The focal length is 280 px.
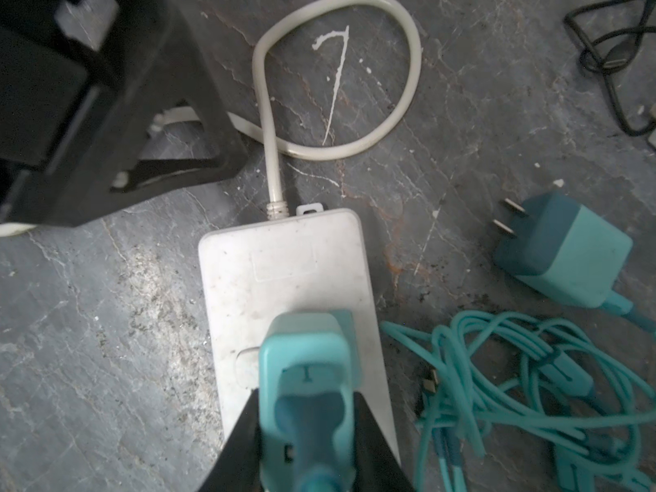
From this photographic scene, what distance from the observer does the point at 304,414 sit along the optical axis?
63 millimetres

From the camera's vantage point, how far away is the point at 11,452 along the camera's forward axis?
13.7 cm

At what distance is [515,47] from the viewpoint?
17.7cm

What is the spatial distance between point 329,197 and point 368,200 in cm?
2.3

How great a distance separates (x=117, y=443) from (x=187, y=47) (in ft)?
0.602

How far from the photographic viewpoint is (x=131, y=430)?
0.143 m

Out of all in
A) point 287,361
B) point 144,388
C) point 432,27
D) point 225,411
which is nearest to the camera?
point 287,361

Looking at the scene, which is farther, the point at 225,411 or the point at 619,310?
the point at 619,310

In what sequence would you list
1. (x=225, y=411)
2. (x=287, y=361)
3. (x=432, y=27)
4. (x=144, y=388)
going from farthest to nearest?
(x=432, y=27)
(x=144, y=388)
(x=225, y=411)
(x=287, y=361)

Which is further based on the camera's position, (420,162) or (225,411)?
(420,162)

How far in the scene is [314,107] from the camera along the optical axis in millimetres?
163

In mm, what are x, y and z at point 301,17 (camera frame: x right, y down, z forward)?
(-16, -127, 162)

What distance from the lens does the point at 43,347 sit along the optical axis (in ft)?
0.463

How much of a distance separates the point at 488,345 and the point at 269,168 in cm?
15.9

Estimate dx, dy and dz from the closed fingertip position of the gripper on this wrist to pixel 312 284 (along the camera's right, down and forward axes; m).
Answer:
(-0.001, -0.033, 0.034)

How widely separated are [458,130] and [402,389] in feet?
0.483

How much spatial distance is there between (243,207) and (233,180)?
0.016 meters

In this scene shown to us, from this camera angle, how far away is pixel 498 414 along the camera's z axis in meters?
0.127

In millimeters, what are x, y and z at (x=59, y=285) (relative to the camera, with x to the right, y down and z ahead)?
(-150, 21, 144)

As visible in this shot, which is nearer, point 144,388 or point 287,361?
point 287,361

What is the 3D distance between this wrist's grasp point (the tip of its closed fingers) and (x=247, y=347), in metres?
0.043

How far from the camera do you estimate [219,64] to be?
0.159 m

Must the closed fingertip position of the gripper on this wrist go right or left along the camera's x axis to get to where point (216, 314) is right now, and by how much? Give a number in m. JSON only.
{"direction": "left", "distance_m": 0.044}

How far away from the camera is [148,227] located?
0.491 feet

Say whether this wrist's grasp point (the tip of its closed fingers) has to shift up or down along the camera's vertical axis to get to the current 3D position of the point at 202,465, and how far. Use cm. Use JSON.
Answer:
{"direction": "down", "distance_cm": 6.2}

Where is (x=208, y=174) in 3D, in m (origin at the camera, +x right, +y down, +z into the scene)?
(-0.056, -0.031, 0.123)

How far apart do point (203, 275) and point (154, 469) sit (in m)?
0.109
